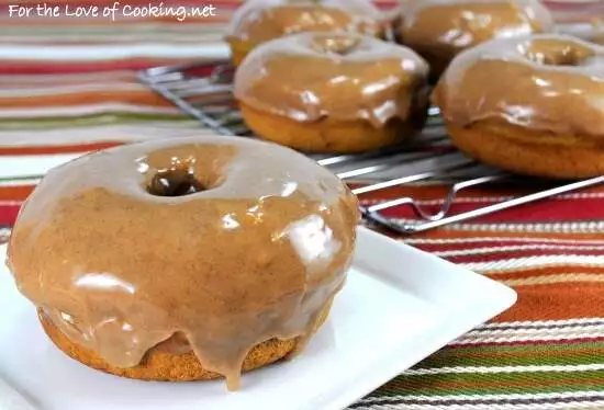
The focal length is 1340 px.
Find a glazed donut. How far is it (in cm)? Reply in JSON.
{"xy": [186, 255], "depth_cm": 32.2}
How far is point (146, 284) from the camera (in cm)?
32.0
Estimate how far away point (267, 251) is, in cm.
32.7
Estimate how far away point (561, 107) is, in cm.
43.2
